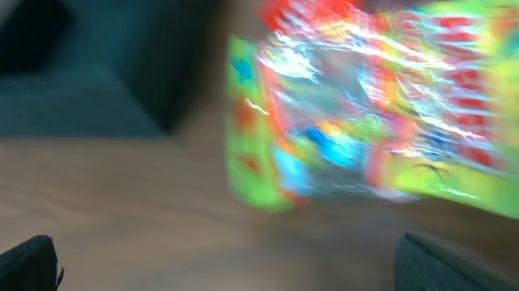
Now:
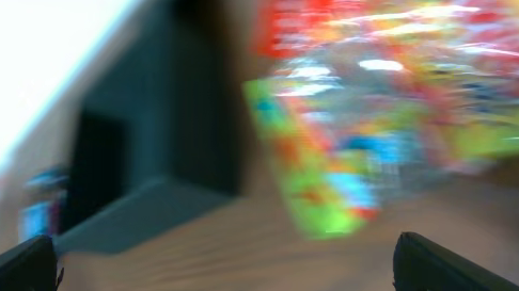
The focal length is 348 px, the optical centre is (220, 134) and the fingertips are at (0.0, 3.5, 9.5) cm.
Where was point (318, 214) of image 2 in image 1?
[254, 183]
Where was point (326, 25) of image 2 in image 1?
[333, 25]
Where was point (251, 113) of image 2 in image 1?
[227, 67]
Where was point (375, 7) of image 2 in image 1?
[383, 31]
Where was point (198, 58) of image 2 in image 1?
out of view
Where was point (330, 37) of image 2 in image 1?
[332, 37]
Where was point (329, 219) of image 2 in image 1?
[263, 190]
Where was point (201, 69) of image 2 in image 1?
[196, 3]
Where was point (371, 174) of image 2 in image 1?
[314, 167]
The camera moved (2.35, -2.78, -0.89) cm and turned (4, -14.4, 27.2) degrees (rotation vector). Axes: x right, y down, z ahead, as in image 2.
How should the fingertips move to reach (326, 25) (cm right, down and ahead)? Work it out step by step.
In image 1: (333, 25)
Lens distortion: small
With the camera's turn undone = (333, 25) rotated by (-4, 14.4, -27.2) degrees = (367, -22)
Disparity in y = -22 - 25 = -47 px
Pixels from centre = -22 - 134 = -156 px
Depth = (focal length * move down - pixels from centre * move ahead) / disparity = (348 * (-2.78) - (-156) * (-0.89)) / (-47) = (-967.44 - 138.84) / (-47) = -1106.28 / (-47) = 23.5 cm
Right of the camera: about 7.3 cm
Down from the camera: about -7.5 cm
From the fingertips = (right, down, depth) - fingertips = (7.3, -7.5, 23.5) - (0.0, 3.5, 9.5) = (7.3, -11.0, 14.0) cm
Between the fingers? no
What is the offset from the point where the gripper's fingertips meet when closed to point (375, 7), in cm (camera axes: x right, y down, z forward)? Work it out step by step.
In image 1: (383, 31)
Lens distortion: small
With the camera's turn undone = (383, 31) rotated by (-4, 14.4, -27.2) degrees = (424, -48)
Disparity in y = -48 - 7 = -55 px
Pixels from centre = -48 - 134 = -182 px
Depth = (focal length * move down - pixels from centre * move ahead) / disparity = (348 * (-2.78) - (-182) * (-0.89)) / (-55) = (-967.44 - 161.98) / (-55) = -1129.42 / (-55) = 20.5 cm
Right of the camera = (x - centre x) * depth / focal length = (375 - 220) * 20.5 / 348 = 9.1 cm
Down from the camera = (y - centre y) * depth / focal length = (7 - 134) * 20.5 / 348 = -7.5 cm
From the fingertips = (right, down, depth) - fingertips = (9.1, -7.5, 20.5) - (0.0, 3.5, 9.5) = (9.1, -11.0, 11.0) cm
Between the fingers? no
